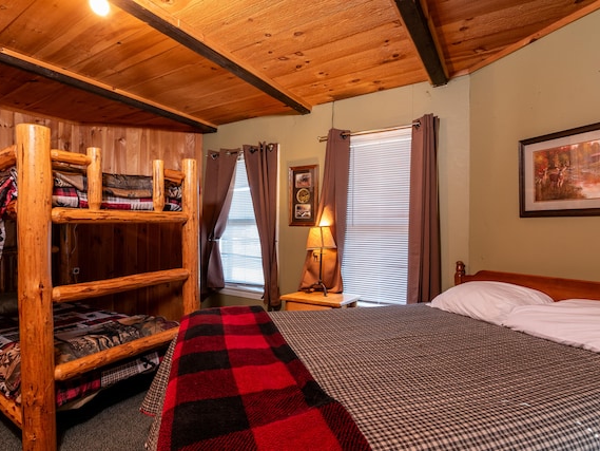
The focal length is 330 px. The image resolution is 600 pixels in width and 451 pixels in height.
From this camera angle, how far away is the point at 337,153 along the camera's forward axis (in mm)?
3051

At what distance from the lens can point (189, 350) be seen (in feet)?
4.12

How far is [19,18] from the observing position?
1.85 meters

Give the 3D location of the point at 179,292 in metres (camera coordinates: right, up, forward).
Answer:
(-1.34, -0.74, 3.70)

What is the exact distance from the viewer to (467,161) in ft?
8.47

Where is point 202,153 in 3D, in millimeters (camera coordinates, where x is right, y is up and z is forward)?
(-1202, 886, 4103)

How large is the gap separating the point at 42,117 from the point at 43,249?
2520mm

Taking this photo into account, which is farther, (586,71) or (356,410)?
(586,71)

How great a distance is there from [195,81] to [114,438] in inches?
98.4

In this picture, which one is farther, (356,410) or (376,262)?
(376,262)

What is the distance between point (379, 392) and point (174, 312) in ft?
10.9

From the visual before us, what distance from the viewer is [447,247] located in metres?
2.63

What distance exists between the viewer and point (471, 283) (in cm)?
209

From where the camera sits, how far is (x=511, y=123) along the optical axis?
7.51 feet

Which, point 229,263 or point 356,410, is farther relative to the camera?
point 229,263

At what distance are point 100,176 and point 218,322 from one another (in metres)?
1.00

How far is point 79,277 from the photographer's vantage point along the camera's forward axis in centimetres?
337

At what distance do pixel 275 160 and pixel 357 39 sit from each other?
155 centimetres

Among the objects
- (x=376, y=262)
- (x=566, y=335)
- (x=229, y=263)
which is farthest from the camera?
(x=229, y=263)

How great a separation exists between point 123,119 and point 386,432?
12.5ft

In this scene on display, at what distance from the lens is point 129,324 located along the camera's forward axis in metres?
2.18

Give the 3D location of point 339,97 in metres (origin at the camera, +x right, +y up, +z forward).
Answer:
(0.36, 1.20, 3.13)

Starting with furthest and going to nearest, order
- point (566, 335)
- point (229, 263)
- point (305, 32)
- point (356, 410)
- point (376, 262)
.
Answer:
point (229, 263)
point (376, 262)
point (305, 32)
point (566, 335)
point (356, 410)
